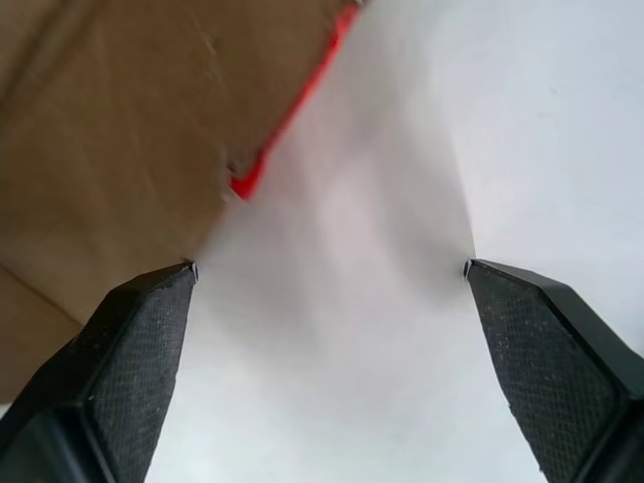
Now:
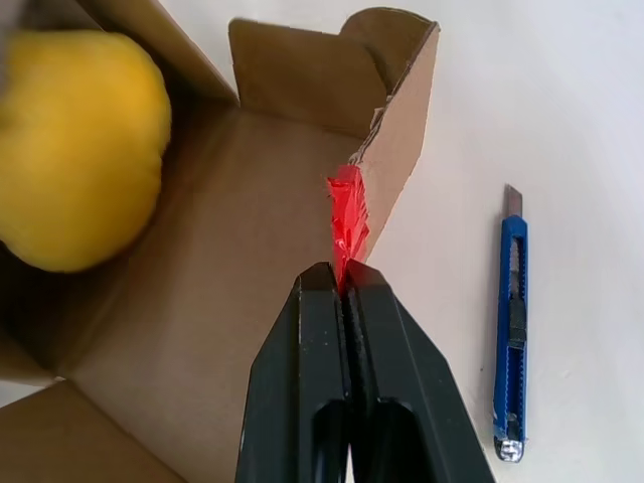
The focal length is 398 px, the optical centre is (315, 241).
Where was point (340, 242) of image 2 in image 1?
moved
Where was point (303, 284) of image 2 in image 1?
on the gripper
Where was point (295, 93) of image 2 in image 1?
out of view
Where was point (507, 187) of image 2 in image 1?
out of view
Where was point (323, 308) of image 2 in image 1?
on the gripper
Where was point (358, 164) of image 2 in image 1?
moved
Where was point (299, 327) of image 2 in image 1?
on the gripper
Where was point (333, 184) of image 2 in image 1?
moved
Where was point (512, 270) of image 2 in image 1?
out of view
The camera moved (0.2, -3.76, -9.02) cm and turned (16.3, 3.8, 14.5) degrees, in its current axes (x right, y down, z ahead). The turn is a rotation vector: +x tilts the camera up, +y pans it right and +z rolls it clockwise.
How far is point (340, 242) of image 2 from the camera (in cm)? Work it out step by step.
Match in image 1: it moved, so can't triangulate
Depth by eye ~ 8.2 cm
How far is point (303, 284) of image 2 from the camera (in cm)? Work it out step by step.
Match in image 1: it moves with the camera, so can't triangulate
Depth by eye ~ 7.7 cm
